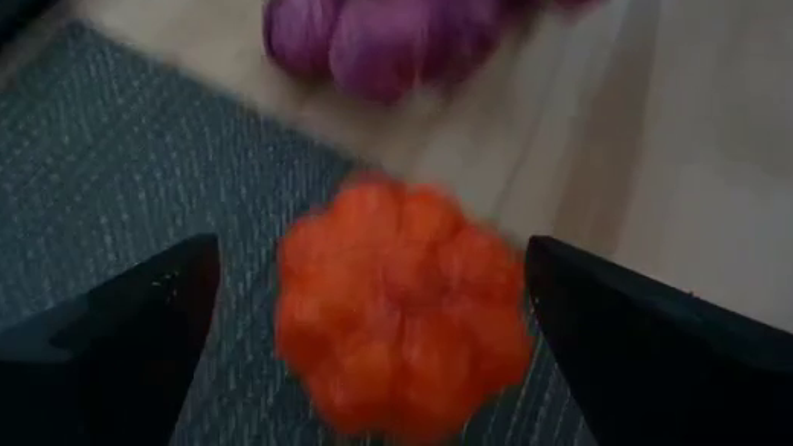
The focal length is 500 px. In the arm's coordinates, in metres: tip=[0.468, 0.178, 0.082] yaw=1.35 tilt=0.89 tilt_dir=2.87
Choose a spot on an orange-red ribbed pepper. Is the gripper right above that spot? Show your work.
Orange-red ribbed pepper: at (398, 309)
Where the gripper would land: (369, 298)
Error right in the picture ≈ 0.008 m
Error up in the picture ≈ -0.003 m
Picture right, in the arm's axes = (cos(yaw), sin(yaw)) = (cos(1.35), sin(1.35)) = (0.219, 0.976)
Picture up, in the arm's axes = (-sin(yaw), cos(yaw)) = (-0.976, 0.219)
Move = error right × picture right + error up × picture up = 0.008 × (0.219, 0.976) + (-0.003) × (-0.976, 0.219) = (0.005, 0.007) m
Target = tip + move = (0.468, 0.178) + (0.005, 0.007) = (0.473, 0.185) m
Length of the move = √(0.005² + 0.007²) = 0.009 m
Lined up (within 0.02 m)? 0.009 < 0.02, so yes
